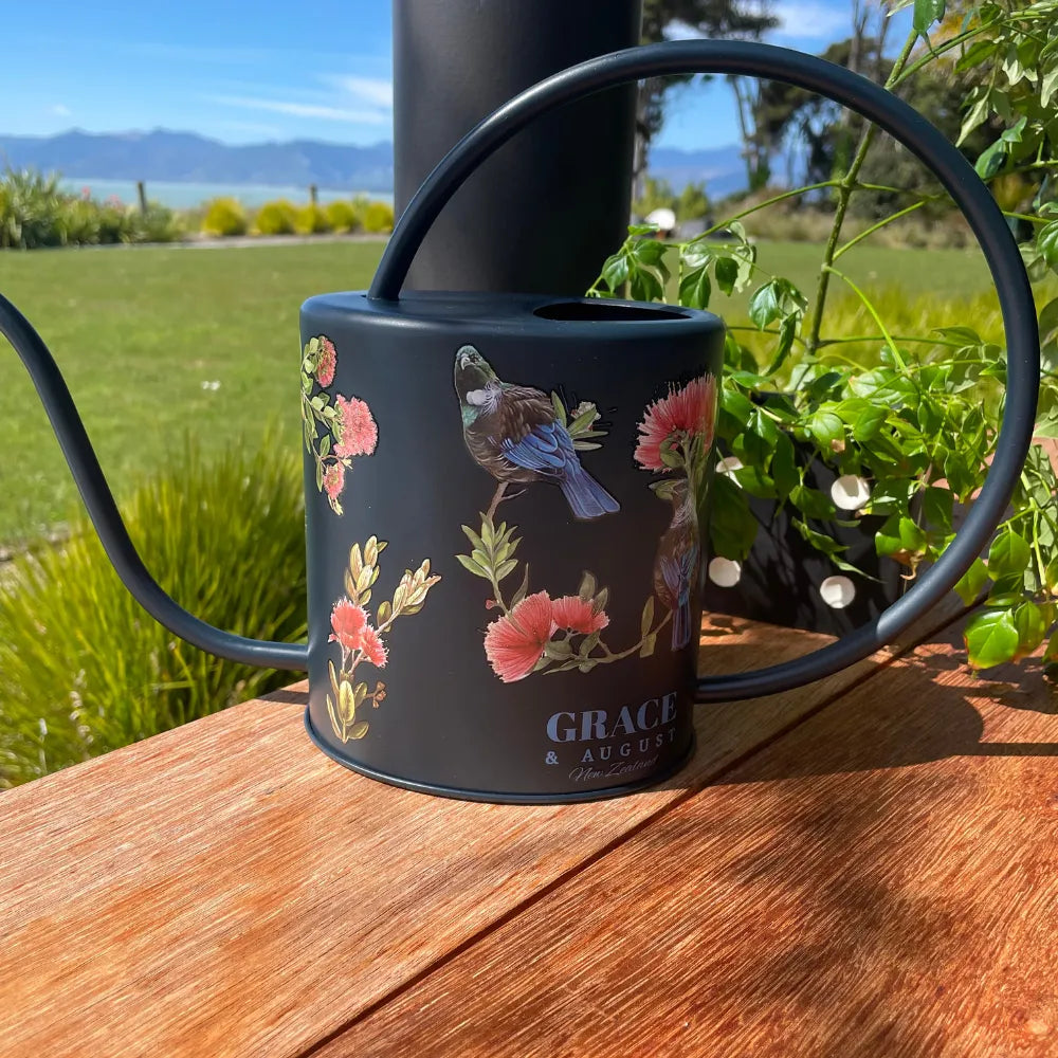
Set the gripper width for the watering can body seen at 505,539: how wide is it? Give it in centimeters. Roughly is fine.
11cm
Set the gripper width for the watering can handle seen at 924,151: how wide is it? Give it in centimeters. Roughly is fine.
17cm
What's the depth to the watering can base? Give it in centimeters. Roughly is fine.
47cm
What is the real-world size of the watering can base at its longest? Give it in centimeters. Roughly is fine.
11cm
